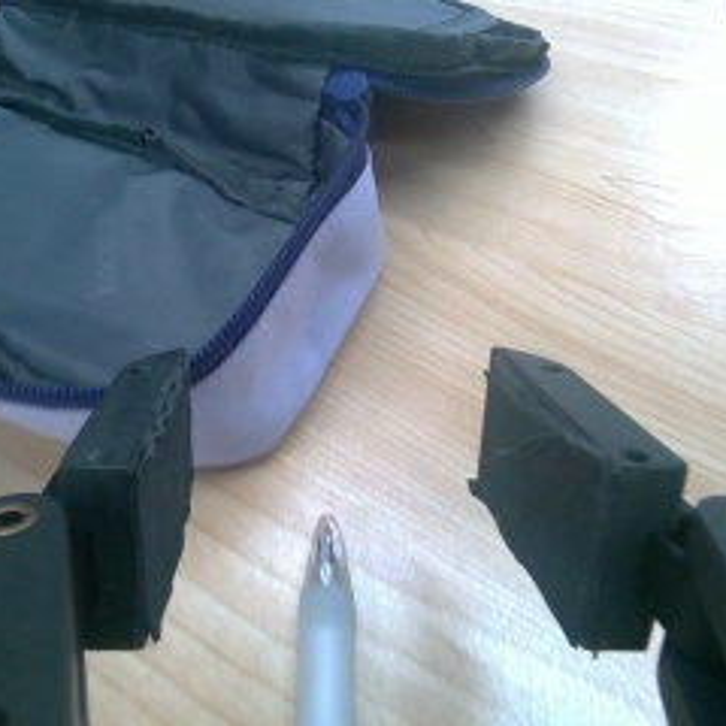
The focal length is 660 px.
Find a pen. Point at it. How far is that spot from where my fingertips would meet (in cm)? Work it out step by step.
Where the fingertips would meet: at (335, 400), depth ≈ 11.2 cm
Pen: at (325, 636), depth ≈ 12.8 cm
Ahead = object depth - fingertip depth = 12.8 - 11.2 = 1.6 cm
Right of the fingertips ≈ -0.1 cm
Down from the fingertips ≈ 4.7 cm
Total distance = √(ahead² + right² + down²) = √(1.6² + (-0.1)² + 4.7²) = 5.0 cm
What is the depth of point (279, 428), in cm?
15.4
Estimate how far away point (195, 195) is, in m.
0.209
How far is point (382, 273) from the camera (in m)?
0.193
